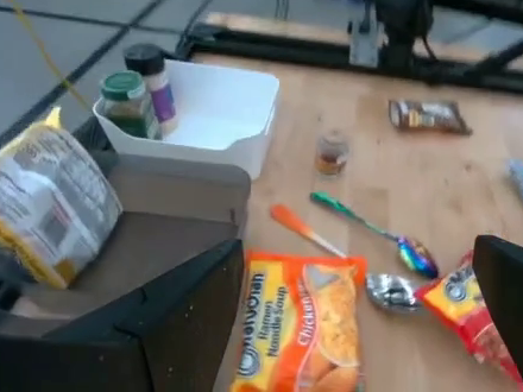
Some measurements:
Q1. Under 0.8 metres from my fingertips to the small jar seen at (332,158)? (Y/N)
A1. Y.

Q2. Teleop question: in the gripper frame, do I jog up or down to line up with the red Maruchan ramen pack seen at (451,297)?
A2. Shift down.

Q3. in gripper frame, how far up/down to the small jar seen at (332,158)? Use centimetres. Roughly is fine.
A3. Move the gripper 8 centimetres down.

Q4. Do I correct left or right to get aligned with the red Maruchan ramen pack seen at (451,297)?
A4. The red Maruchan ramen pack seen at (451,297)? right.

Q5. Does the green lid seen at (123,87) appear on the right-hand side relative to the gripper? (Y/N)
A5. N.

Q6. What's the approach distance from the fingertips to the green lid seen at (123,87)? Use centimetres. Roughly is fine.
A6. 32 centimetres ahead.

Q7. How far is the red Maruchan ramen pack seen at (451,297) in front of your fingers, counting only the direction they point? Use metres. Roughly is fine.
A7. Looks like 0.20 metres.

